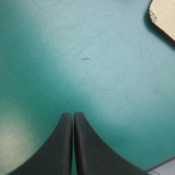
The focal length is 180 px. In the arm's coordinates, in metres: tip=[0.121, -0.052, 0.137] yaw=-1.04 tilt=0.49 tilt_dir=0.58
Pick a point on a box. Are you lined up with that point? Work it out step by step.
Box: pixel (171, 18)
Spot straight below the gripper: (75, 116)
Gap right in the picture ≈ 0.105 m
Gap up in the picture ≈ 0.100 m
Picture right, in the arm's axes = (cos(yaw), sin(yaw)) = (cos(-1.04), sin(-1.04)) = (0.506, -0.862)
Picture up, in the arm's axes = (-sin(yaw), cos(yaw)) = (0.862, 0.506)
Move = gap right * picture right + gap up * picture up = 0.105 * (0.506, -0.862) + 0.100 * (0.862, 0.506) = (0.139, -0.040) m
Goal = tip + move = (0.121, -0.052) + (0.139, -0.040) = (0.260, -0.092) m
Distance to move = sqrt(0.139^2 + (-0.040)^2) = 0.145 m
Lined up (within 0.02 m)? 0.145 >= 0.02, so no
